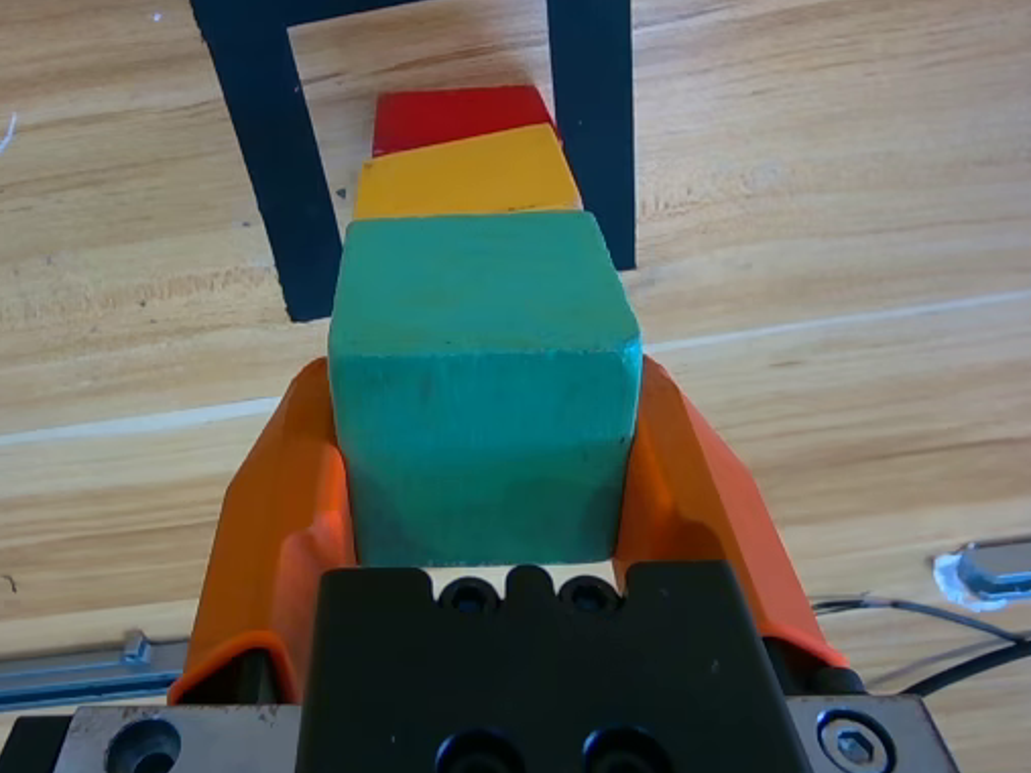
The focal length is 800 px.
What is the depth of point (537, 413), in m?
0.108
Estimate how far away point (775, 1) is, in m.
0.190
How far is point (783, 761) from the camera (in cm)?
6.1
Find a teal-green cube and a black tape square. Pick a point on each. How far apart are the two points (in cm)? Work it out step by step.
Teal-green cube: pixel (480, 395), depth ≈ 10.7 cm
Black tape square: pixel (275, 88), depth ≈ 20.0 cm
Gap in the image plane ≈ 8.3 cm
Depth gap = 20.0 - 10.7 = 9.3 cm
Straight-line distance = √(gap in the image plane² + depth gap²) = √(8.3² + 9.3²) = 12.5 cm
